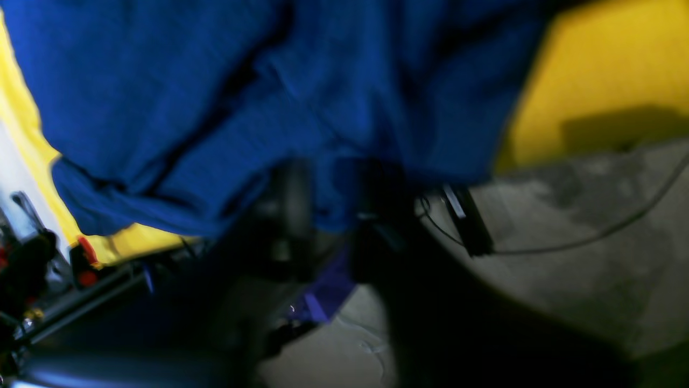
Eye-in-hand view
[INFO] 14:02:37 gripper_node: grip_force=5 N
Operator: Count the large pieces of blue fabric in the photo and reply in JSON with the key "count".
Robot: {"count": 1}
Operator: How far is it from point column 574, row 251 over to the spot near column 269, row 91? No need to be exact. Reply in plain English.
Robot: About 98cm, straight-line.
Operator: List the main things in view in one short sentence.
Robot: In view are a crumpled blue fabric, a yellow surface, a grey floor, a dark cable and the blurry dark gripper.
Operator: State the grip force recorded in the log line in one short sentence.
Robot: The recorded grip force is 5 N.
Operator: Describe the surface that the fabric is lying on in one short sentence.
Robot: The fabric is lying on a yellow surface.
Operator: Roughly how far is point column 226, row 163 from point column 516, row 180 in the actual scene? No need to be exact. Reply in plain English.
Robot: About 86cm, straight-line.
